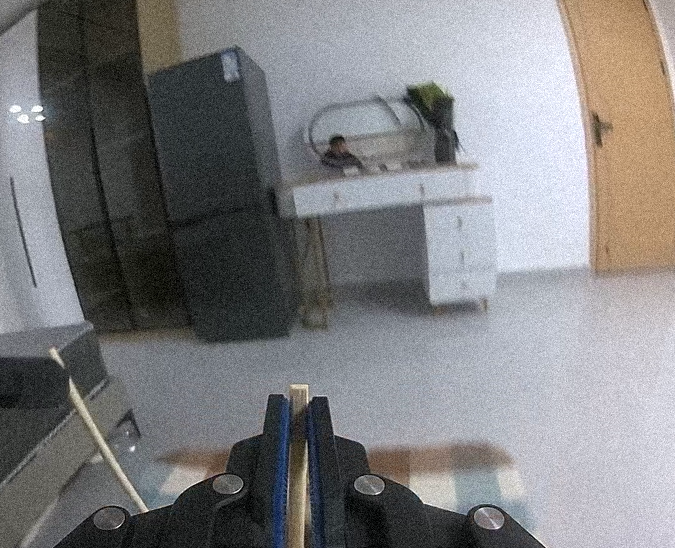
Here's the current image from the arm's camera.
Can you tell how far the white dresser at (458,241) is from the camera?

about 1.72 m

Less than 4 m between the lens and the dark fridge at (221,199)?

yes

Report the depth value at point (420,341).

about 1.65 m

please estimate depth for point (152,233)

about 1.84 m

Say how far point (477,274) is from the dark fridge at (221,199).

about 1.24 m

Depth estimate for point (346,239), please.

about 2.25 m

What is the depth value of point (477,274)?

about 1.76 m

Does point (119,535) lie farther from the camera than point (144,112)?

no

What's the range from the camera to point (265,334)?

about 1.86 m

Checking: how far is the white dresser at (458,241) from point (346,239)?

about 0.73 m

